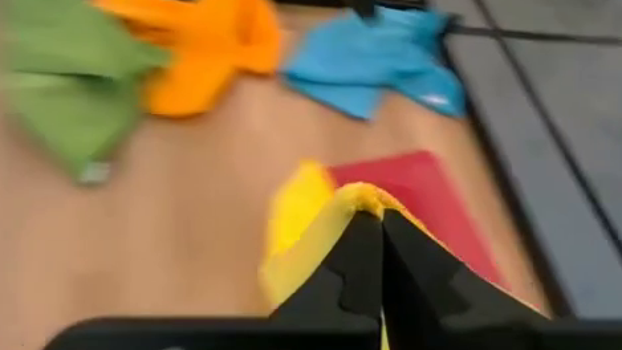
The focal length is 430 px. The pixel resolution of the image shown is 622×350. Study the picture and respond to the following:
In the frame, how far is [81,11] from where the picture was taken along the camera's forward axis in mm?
536

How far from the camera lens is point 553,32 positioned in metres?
2.400

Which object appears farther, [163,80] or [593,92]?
[593,92]

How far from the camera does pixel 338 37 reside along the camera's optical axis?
0.644 m

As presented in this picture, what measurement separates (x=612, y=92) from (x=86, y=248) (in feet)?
8.778

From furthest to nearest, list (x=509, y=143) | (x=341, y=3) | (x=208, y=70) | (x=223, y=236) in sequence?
(x=509, y=143)
(x=341, y=3)
(x=208, y=70)
(x=223, y=236)

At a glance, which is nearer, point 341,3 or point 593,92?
point 341,3

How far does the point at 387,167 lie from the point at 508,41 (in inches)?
83.56

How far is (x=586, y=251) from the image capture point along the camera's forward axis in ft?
5.447

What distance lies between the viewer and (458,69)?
0.680 metres

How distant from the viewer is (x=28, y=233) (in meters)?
0.437

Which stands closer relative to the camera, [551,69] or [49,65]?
[49,65]

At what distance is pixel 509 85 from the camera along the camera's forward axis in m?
2.078

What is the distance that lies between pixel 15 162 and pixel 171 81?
18.6 centimetres

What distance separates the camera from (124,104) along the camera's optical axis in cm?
51.4

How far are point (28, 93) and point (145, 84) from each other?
4.65 inches

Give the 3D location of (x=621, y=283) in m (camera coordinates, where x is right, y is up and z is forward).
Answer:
(1.237, -0.433, 1.616)

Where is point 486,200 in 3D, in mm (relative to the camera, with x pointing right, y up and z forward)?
(242, -36, 576)

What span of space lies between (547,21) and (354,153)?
8.128ft

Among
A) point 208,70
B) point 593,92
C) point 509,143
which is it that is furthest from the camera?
point 593,92

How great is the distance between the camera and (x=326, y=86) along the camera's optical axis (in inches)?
24.00

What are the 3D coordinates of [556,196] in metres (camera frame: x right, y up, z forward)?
(1.060, -0.095, 1.772)

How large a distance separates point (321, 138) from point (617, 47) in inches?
110.69
